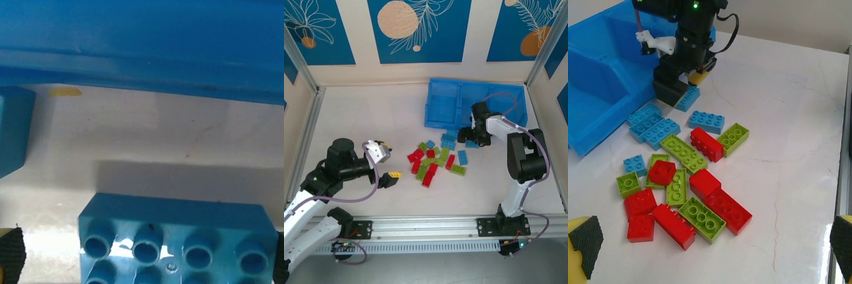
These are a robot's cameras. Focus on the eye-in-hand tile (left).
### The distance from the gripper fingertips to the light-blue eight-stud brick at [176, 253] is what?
about 10 mm

